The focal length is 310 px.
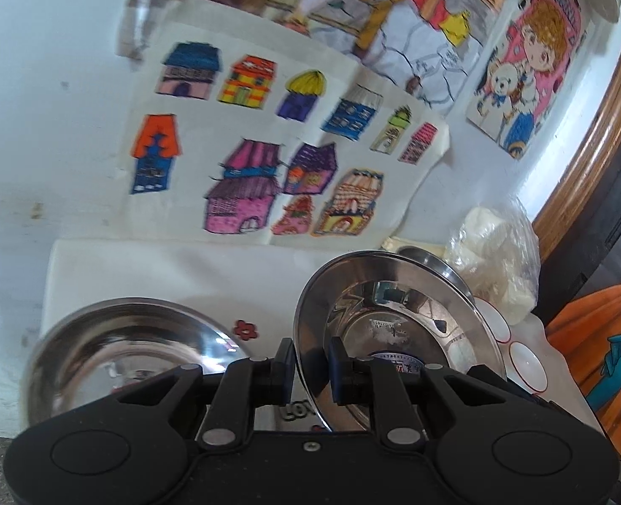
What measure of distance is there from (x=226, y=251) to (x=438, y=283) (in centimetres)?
22.0

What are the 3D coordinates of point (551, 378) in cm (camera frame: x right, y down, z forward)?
(42.1, 21.2, 39.8)

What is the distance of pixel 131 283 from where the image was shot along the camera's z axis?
0.248 m

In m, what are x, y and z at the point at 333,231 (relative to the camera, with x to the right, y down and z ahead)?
(0.030, -0.028, 0.412)

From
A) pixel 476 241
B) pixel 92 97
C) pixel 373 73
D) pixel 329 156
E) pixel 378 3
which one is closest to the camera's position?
pixel 92 97

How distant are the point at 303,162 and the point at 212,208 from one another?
0.349 ft

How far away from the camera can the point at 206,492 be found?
0.137 feet

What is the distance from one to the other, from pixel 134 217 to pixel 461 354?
1.028 feet

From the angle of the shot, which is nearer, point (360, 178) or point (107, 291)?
point (107, 291)

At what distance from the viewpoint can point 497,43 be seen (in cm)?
30.1

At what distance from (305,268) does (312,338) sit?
0.696ft

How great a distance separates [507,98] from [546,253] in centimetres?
35.0

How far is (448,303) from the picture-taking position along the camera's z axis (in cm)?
21.5

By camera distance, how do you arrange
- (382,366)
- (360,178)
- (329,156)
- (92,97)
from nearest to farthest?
(382,366), (92,97), (329,156), (360,178)

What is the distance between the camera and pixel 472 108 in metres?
0.362

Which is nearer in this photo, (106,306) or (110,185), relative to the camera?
(106,306)

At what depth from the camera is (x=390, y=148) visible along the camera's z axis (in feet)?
1.197

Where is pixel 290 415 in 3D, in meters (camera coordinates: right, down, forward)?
(-0.015, 0.123, 0.218)

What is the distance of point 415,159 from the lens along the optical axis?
0.393 m

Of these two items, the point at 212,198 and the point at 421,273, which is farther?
the point at 212,198

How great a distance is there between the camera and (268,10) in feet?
0.665

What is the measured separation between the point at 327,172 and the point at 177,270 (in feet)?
0.632

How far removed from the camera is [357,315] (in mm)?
200
